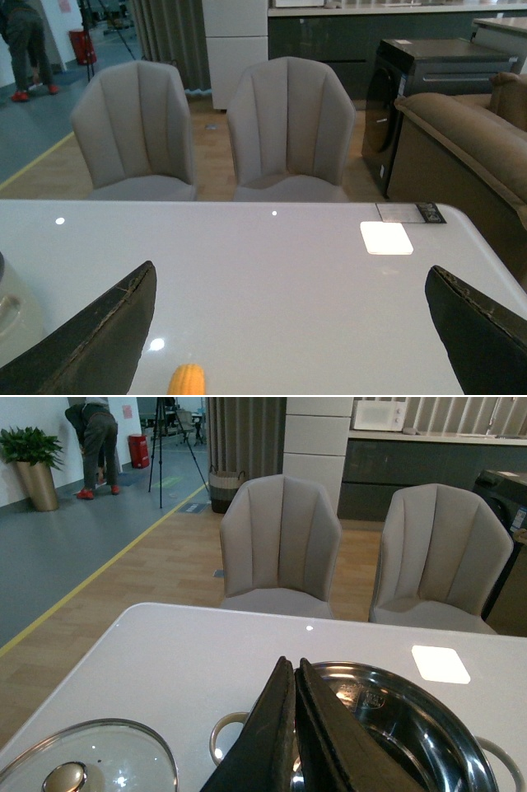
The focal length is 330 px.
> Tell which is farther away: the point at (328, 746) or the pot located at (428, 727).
The pot located at (428, 727).
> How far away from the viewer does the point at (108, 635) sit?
70.1 cm.
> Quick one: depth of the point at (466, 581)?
132.3 cm.
